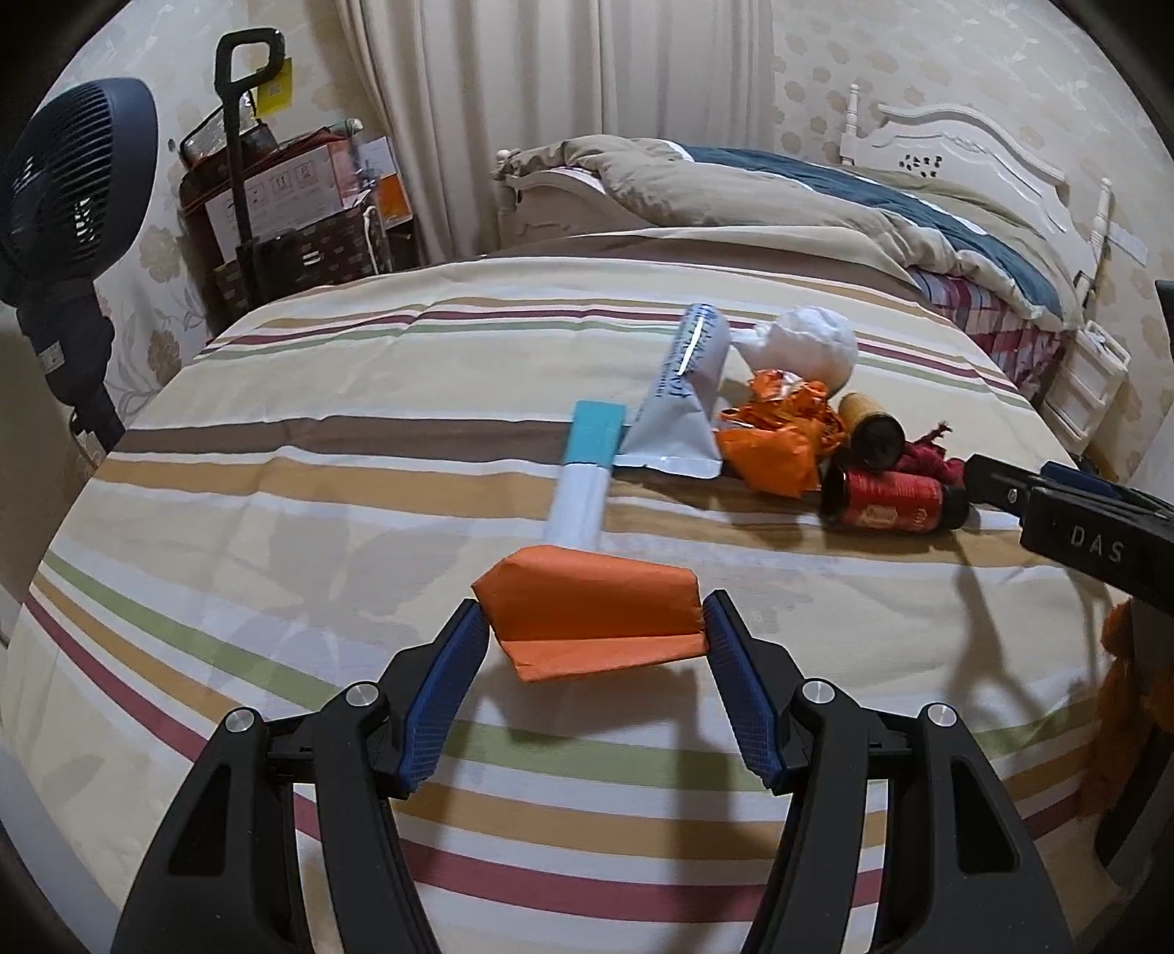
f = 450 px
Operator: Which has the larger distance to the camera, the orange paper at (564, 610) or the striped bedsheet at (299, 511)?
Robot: The striped bedsheet
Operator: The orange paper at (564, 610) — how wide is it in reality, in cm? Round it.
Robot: Approximately 3 cm
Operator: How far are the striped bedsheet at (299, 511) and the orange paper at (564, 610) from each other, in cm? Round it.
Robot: Approximately 14 cm
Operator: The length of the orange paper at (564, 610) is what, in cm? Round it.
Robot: Approximately 5 cm
